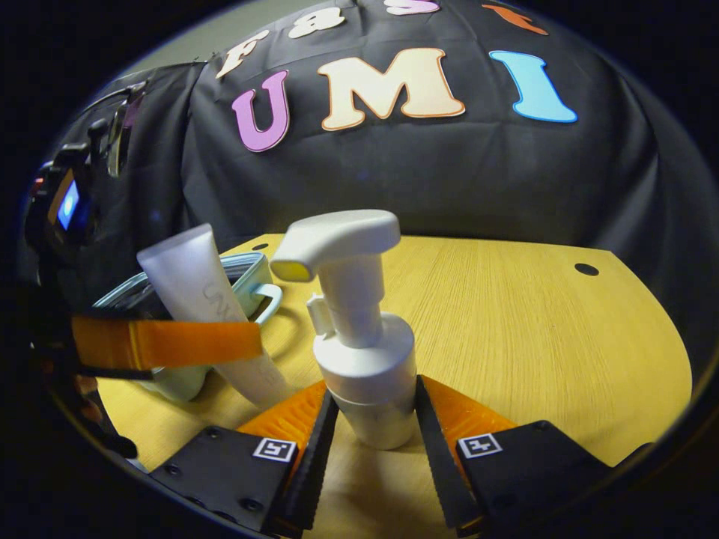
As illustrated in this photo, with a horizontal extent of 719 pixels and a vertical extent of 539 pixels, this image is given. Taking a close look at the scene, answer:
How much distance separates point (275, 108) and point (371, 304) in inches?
33.05

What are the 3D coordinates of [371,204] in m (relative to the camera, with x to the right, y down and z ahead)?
(0.033, -0.206, 0.651)

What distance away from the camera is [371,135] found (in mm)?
546

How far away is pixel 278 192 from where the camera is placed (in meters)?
0.750

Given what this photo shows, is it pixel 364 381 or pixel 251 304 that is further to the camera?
pixel 251 304

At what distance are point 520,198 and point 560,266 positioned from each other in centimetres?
22.6

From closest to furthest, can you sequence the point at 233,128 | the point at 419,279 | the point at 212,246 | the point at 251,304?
the point at 212,246 < the point at 251,304 < the point at 419,279 < the point at 233,128

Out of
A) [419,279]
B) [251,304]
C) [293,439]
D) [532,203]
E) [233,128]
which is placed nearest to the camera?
[293,439]

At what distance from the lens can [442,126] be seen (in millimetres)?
472

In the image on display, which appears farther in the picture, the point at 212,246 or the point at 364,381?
the point at 212,246

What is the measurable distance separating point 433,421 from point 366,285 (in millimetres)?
80

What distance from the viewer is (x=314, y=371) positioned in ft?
0.800

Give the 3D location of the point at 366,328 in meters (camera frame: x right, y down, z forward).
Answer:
(0.003, 0.025, 0.089)

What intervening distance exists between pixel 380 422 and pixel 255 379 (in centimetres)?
10.3

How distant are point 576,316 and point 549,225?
0.370 m

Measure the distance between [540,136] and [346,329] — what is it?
0.661 meters

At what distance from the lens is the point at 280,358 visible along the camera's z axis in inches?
10.63

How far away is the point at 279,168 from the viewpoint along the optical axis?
0.699 m

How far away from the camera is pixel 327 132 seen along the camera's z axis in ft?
1.907

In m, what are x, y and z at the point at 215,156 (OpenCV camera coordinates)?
(-0.628, -0.549, 0.784)

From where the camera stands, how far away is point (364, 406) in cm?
9.7

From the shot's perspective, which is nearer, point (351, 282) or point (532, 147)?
point (351, 282)

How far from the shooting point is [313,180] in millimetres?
680
